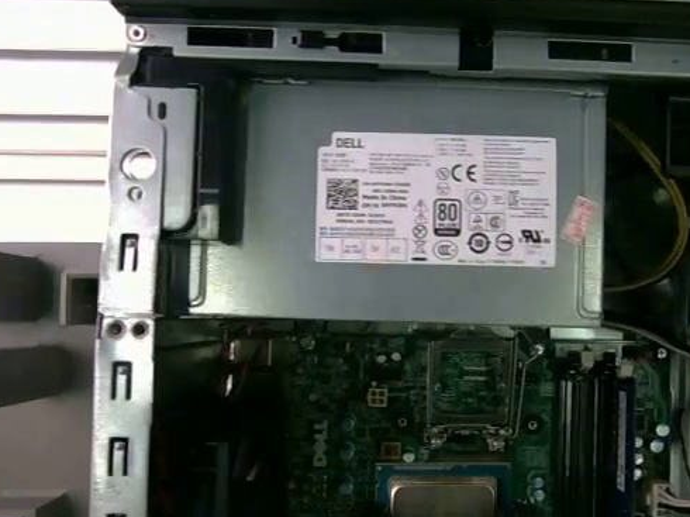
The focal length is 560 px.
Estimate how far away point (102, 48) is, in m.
0.338
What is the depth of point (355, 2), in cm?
16.9
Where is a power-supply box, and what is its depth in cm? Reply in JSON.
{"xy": [427, 196], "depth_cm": 18.1}
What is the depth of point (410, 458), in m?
0.311
